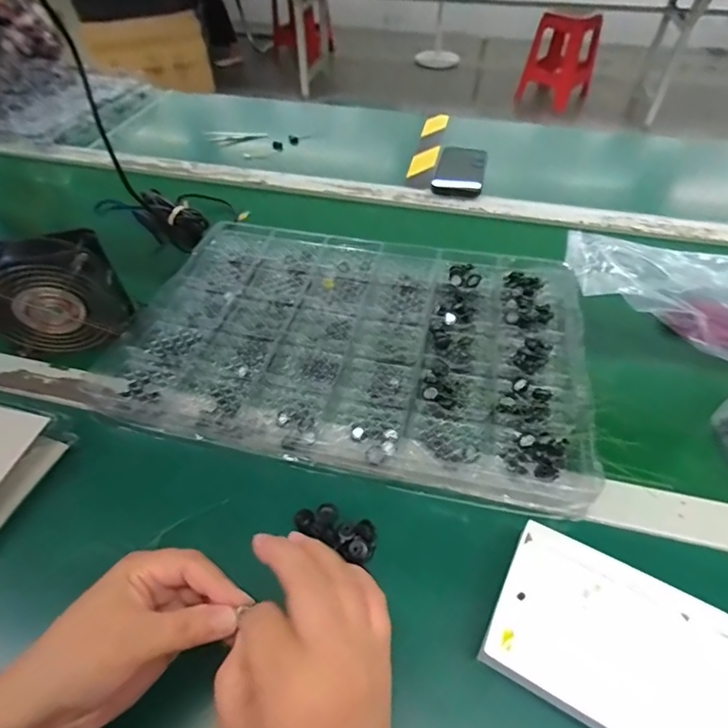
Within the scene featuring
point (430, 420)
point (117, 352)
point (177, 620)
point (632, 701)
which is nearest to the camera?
point (177, 620)

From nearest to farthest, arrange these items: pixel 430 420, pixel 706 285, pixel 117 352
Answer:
pixel 430 420, pixel 117 352, pixel 706 285

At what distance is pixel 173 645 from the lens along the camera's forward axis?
9.66 inches

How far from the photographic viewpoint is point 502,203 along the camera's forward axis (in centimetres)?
70.0

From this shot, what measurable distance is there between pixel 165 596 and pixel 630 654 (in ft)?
1.00

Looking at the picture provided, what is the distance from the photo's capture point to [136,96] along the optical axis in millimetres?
1097

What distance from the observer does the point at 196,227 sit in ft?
2.15

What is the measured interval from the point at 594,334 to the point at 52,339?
2.010 ft

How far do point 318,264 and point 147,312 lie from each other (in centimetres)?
20.2

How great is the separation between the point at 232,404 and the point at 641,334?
0.47 metres

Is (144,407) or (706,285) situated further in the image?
(706,285)

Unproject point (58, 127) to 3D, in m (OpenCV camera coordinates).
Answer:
(-0.623, -0.483, 0.967)

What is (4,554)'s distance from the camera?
0.38 meters

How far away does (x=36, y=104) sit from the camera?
3.316ft

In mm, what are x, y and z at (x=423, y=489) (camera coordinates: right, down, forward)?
(49, 104, 391)

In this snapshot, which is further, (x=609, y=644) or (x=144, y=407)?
(x=144, y=407)

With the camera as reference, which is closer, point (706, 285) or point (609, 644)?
point (609, 644)

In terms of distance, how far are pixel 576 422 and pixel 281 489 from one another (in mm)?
251

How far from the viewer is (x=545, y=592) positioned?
0.34 metres

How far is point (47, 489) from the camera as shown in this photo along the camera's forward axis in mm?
406

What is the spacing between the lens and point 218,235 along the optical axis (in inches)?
25.08

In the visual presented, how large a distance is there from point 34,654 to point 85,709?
3.9cm

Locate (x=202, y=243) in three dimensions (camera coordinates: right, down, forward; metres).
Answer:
(-0.203, -0.151, 0.594)
